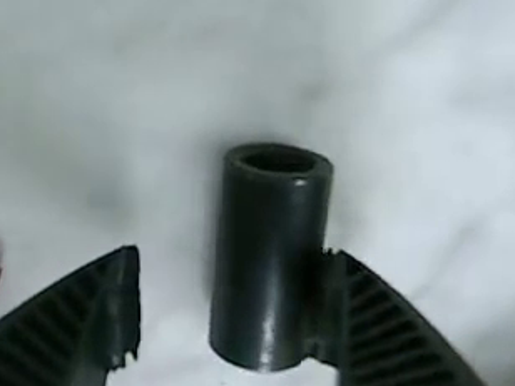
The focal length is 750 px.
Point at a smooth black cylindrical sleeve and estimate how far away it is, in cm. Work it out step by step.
Location: (268, 253)
Edges: (261, 372), (278, 143)
Size in the image = √((278 - 261)² + (372 - 143)²) = 230 px
True size ≈ 3.7 cm
Distance = focal length · true size / size in the image = 750 · 3.7 / 230 = 12.1 cm
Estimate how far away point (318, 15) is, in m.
0.119
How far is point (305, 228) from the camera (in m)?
0.113
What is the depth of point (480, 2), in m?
0.119
